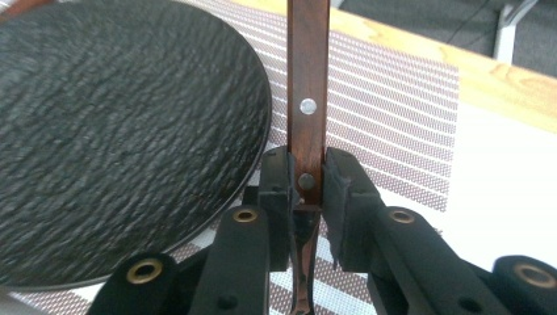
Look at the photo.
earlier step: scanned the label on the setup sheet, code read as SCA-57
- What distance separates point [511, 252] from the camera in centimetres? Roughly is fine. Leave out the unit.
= 17
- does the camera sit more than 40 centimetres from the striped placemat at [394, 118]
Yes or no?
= no
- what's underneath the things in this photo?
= a striped placemat on a table
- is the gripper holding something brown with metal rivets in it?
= yes, it is
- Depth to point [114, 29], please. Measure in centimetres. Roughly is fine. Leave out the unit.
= 21
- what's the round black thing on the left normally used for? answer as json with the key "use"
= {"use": "serving food"}
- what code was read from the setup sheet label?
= SCA-57
